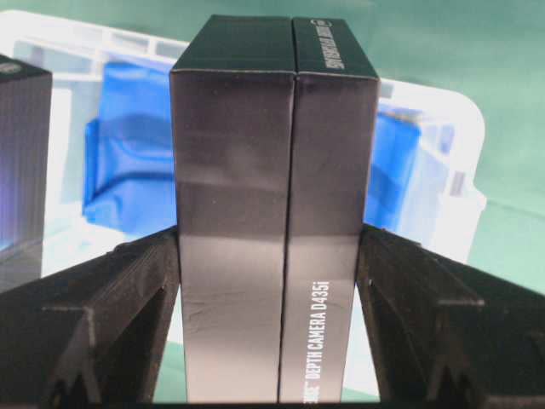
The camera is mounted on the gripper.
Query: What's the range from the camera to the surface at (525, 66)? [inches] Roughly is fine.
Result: around 18 inches
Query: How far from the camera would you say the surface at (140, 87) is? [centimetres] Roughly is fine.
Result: around 51 centimetres
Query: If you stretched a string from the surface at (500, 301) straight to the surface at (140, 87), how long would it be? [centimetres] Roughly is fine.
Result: around 47 centimetres
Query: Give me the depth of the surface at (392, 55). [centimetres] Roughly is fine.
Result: around 47 centimetres
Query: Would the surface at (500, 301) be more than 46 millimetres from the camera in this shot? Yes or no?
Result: yes
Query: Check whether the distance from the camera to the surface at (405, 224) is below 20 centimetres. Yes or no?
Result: no
